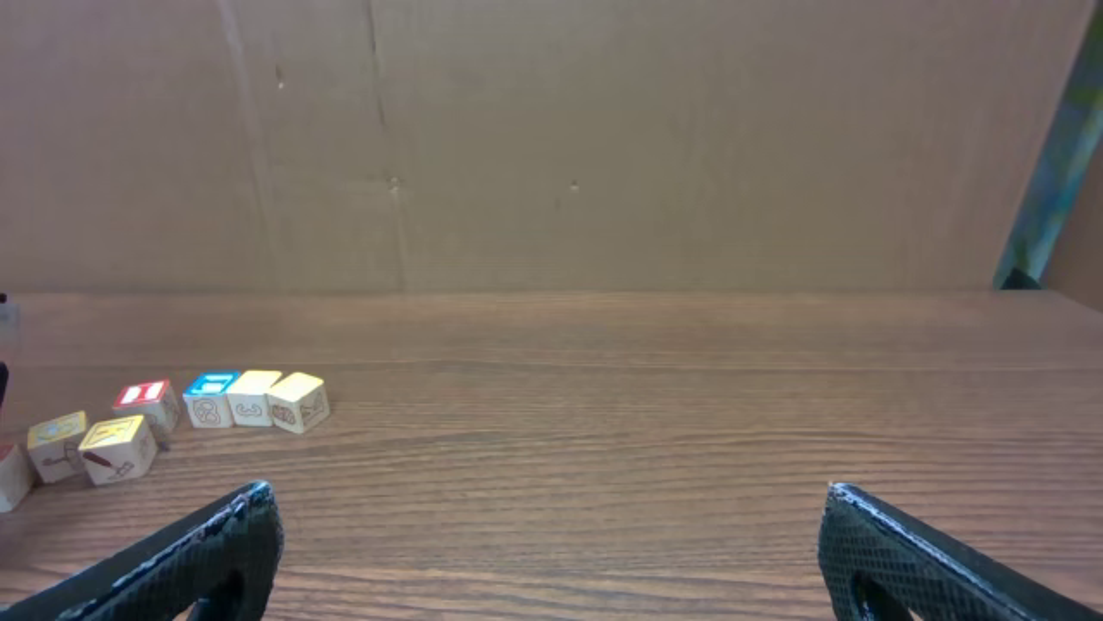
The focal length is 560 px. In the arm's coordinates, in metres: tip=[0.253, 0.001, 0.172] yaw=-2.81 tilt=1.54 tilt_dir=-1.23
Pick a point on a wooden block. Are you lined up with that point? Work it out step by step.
Wooden block: pixel (116, 449)
Where the gripper would land if it went straight down: below the picture
Error right in the picture ≈ -0.281 m
Error up in the picture ≈ 0.206 m
Picture right, in the arm's axes = (cos(yaw), sin(yaw)) = (cos(-2.81), sin(-2.81)) = (-0.946, -0.326)
Picture up, in the arm's axes = (-sin(yaw), cos(yaw)) = (0.326, -0.946)
Move = error right × picture right + error up × picture up = -0.281 × (-0.946, -0.326) + 0.206 × (0.326, -0.946) = (0.333, -0.103) m
New position = tip + move = (0.253, 0.001) + (0.333, -0.103) = (0.586, -0.102) m
Distance to move = √(0.333² + (-0.103)²) = 0.349 m
Lined up (within 0.02 m)? 0.349 ≥ 0.02, so no
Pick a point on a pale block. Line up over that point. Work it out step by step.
Pale block: pixel (297, 399)
Where the gripper would land if it went straight down: below the picture
Error right in the picture ≈ -0.182 m
Error up in the picture ≈ 0.254 m
Picture right, in the arm's axes = (cos(yaw), sin(yaw)) = (cos(-2.81), sin(-2.81)) = (-0.946, -0.326)
Picture up, in the arm's axes = (-sin(yaw), cos(yaw)) = (0.326, -0.946)
Move = error right × picture right + error up × picture up = -0.182 × (-0.946, -0.326) + 0.254 × (0.326, -0.946) = (0.255, -0.181) m
New position = tip + move = (0.253, 0.001) + (0.255, -0.181) = (0.508, -0.180) m
Distance to move = √(0.255² + (-0.181)²) = 0.313 m
Lined up before the move (within 0.02 m)? 0.313 ≥ 0.02, so no
